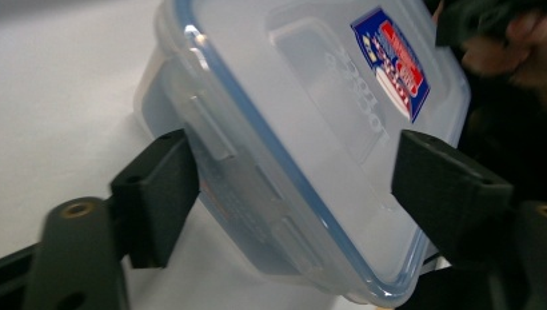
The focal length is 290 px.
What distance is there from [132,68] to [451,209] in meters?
0.147

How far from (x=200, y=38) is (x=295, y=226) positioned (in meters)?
0.061

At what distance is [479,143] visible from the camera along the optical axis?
0.345 m

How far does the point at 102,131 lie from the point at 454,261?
0.139 meters

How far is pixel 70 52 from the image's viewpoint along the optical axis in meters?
0.130

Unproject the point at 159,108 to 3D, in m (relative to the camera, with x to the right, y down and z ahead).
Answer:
(-0.040, -0.016, 0.101)

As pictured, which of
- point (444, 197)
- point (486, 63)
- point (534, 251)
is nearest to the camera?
point (534, 251)

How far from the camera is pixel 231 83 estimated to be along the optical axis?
79 millimetres

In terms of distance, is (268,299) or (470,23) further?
(470,23)

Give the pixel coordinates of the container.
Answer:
(307, 122)

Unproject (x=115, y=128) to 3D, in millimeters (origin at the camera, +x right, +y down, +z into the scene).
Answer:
(-70, -12, 128)

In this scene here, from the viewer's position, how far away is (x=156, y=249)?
0.073 metres

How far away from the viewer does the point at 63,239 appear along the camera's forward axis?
0.059 metres

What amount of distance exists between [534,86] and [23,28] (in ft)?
1.185

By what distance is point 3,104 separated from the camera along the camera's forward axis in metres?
0.109

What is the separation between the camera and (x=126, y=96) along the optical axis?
0.447 ft

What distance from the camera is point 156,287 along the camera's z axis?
0.114 meters

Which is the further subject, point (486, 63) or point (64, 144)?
point (486, 63)
